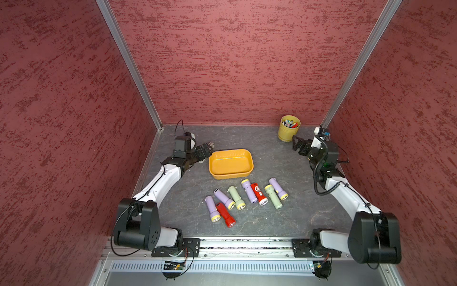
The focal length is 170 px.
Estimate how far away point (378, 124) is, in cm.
81.1
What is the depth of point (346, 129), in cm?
102.8
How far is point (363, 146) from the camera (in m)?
0.90
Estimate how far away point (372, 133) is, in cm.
83.7
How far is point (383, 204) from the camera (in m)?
0.78
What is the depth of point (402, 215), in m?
0.69
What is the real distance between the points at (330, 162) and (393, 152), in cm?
32.2
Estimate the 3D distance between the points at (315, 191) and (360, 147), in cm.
51.5
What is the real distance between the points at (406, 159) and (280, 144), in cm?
59.4
